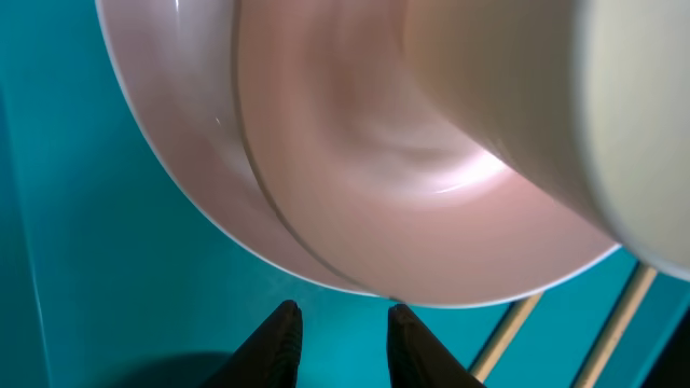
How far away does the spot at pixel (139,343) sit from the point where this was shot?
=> 0.147 metres
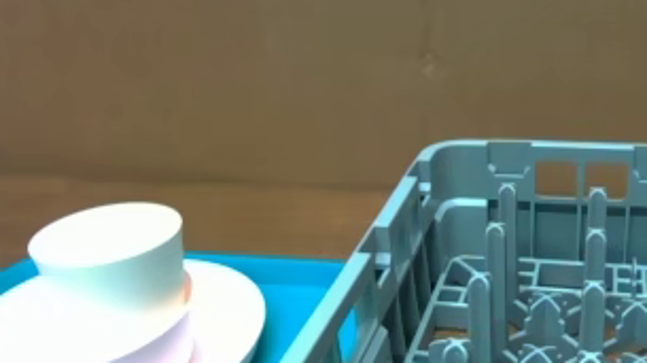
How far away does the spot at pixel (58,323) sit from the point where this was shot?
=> 0.388 metres
